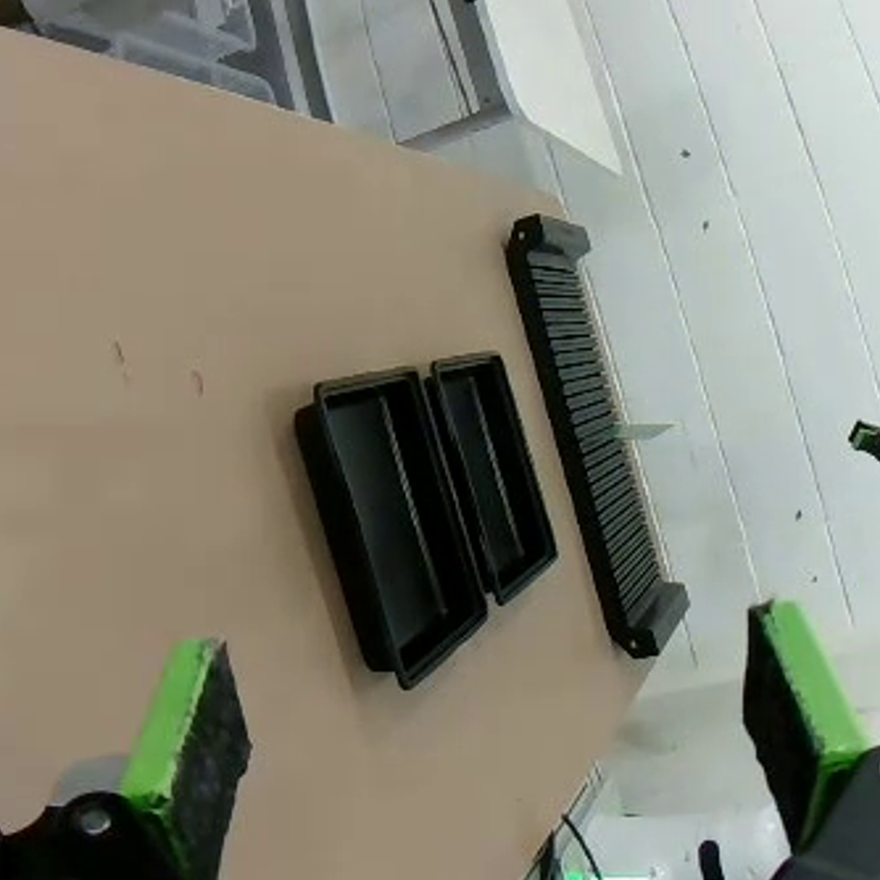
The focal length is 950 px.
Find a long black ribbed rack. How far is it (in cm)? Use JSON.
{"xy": [641, 604], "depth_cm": 100.8}
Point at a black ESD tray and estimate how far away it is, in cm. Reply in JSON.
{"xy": [367, 433], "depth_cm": 63.6}
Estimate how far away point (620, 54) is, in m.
2.128
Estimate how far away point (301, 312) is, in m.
0.603
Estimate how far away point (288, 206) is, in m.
0.622
